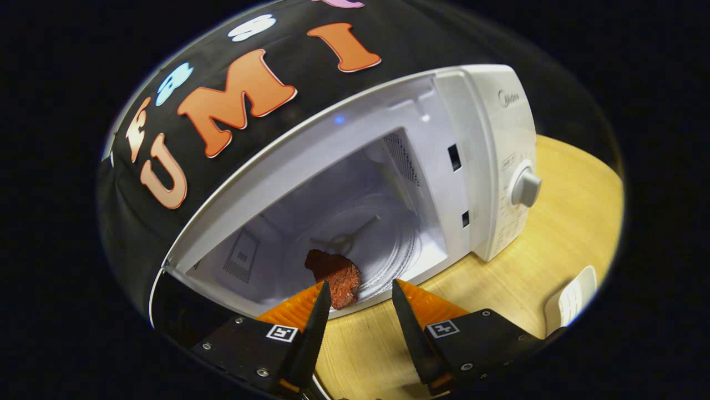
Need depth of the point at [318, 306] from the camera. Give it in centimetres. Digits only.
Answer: 9.5
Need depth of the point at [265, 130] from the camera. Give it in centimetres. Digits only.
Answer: 41.7
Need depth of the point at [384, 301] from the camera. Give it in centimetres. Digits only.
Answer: 21.1
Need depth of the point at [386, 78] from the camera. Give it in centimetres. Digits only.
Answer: 41.2
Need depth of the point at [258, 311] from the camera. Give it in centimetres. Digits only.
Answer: 17.7
